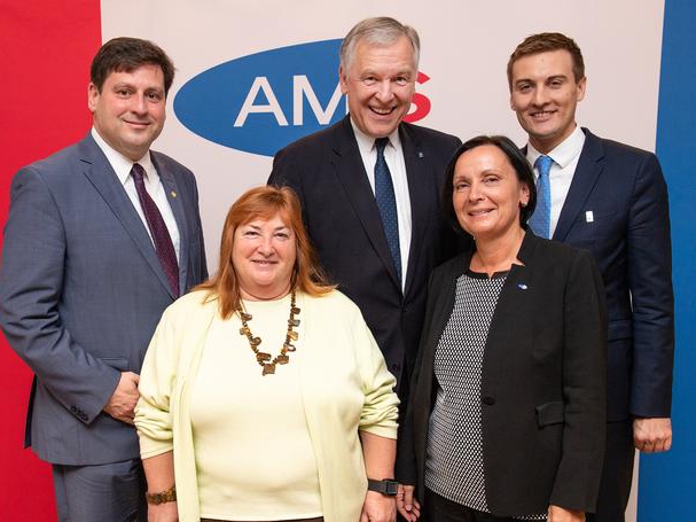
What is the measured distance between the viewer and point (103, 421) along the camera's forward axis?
80.9 inches

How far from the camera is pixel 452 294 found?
76.4 inches

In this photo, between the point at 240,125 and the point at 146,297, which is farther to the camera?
the point at 240,125

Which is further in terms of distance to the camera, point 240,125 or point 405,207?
point 240,125

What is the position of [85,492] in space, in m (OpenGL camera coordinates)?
(-0.80, -0.71, -2.08)

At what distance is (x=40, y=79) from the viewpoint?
357cm

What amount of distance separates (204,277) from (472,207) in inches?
41.8

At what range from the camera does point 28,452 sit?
3.61 meters

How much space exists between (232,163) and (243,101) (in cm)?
32

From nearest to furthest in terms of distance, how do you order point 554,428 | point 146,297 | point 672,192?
point 554,428, point 146,297, point 672,192

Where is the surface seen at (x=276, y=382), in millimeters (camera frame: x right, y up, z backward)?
(-188, -321, -1806)

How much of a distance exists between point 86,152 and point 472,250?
1224 mm

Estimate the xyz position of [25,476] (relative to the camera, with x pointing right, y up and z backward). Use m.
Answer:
(-1.70, -1.14, -3.61)

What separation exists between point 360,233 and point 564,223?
632 mm

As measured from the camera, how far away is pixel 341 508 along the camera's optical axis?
186cm

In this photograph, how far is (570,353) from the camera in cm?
173

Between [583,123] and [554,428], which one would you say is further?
[583,123]

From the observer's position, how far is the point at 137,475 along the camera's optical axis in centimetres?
216

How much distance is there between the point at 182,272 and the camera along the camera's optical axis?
224cm

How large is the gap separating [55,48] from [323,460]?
9.19 ft

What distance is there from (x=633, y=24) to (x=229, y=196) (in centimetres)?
209

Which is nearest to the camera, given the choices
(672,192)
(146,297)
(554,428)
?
(554,428)

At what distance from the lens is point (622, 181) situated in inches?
83.0
